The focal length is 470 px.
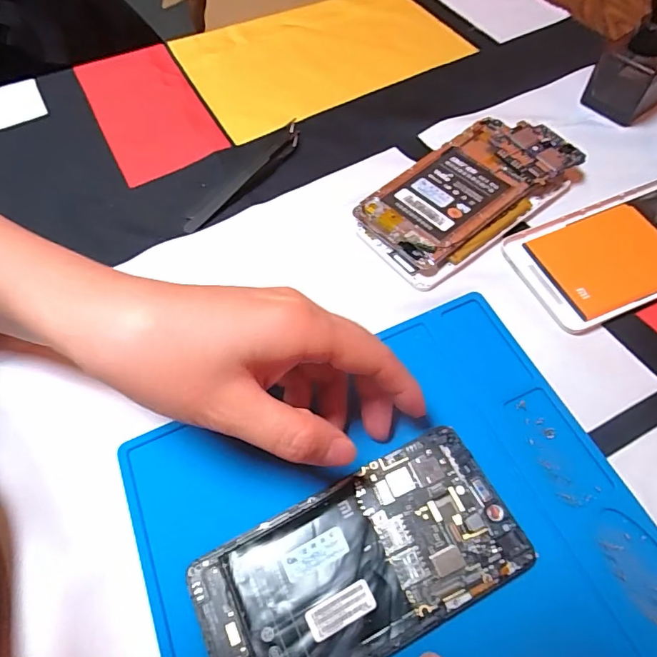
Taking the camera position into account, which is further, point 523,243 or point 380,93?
point 380,93

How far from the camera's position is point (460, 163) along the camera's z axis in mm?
333

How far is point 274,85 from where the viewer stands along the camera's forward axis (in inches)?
16.84

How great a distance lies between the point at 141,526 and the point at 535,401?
0.706 feet

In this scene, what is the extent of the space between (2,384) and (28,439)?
4.6 cm

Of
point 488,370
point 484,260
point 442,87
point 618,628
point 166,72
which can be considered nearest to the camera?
point 618,628

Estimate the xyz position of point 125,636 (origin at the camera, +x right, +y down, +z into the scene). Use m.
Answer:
(-0.090, 0.137, 0.210)

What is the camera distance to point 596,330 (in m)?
0.28

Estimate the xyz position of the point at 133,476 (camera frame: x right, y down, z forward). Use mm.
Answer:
(-102, 78, 249)

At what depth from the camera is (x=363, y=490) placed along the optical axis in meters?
0.23

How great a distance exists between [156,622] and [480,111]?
1.302ft

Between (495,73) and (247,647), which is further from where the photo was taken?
(495,73)

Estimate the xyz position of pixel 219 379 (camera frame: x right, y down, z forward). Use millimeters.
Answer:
(-41, 19, 178)

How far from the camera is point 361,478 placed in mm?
234

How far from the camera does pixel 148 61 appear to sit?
1.474ft

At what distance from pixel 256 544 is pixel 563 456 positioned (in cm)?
15.9

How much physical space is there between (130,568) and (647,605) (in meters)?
0.23

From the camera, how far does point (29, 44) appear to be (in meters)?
0.66

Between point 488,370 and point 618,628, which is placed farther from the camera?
point 488,370

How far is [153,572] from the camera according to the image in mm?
225

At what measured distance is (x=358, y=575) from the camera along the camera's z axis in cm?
21.6

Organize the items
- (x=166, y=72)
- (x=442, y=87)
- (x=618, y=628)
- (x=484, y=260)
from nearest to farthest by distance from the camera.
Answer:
(x=618, y=628) < (x=484, y=260) < (x=442, y=87) < (x=166, y=72)

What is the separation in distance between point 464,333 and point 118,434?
8.06 inches
